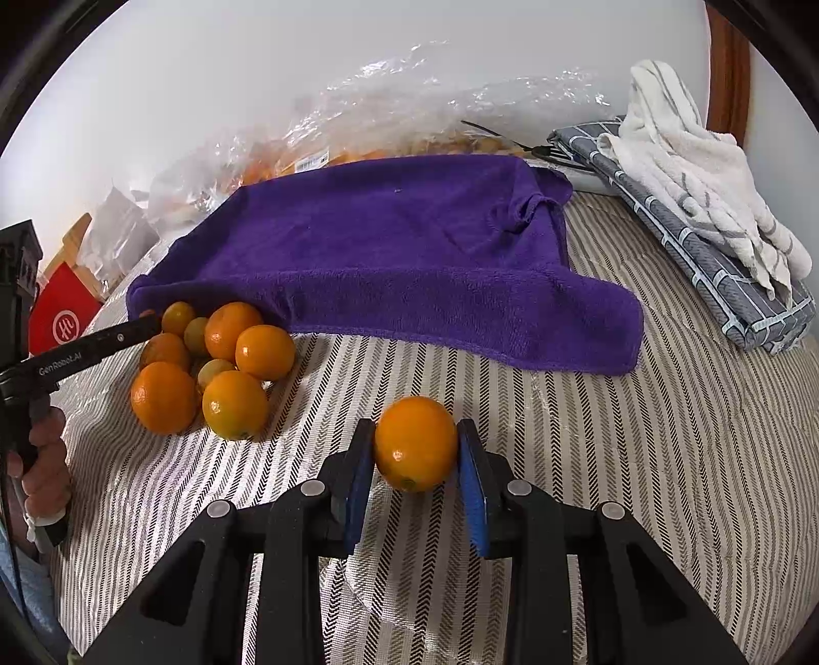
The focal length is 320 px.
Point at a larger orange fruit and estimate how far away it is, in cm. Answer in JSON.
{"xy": [416, 437], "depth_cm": 9.8}
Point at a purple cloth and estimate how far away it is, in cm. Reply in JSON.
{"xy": [448, 250], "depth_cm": 20.3}
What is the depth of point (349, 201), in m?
0.289
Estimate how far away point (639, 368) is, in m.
0.134
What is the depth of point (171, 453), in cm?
13.5
